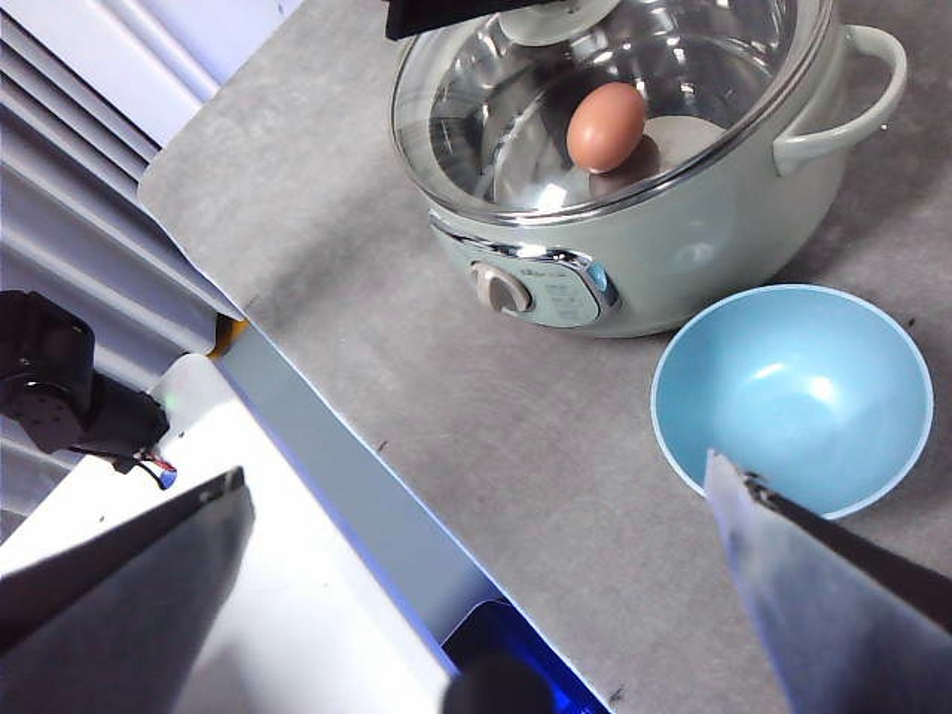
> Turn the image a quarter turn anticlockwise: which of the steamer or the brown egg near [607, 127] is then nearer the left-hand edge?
The brown egg.
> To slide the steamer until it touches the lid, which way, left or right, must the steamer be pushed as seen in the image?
Left.
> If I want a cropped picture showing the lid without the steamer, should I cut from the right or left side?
Right.
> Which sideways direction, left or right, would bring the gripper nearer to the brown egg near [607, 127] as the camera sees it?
Right.
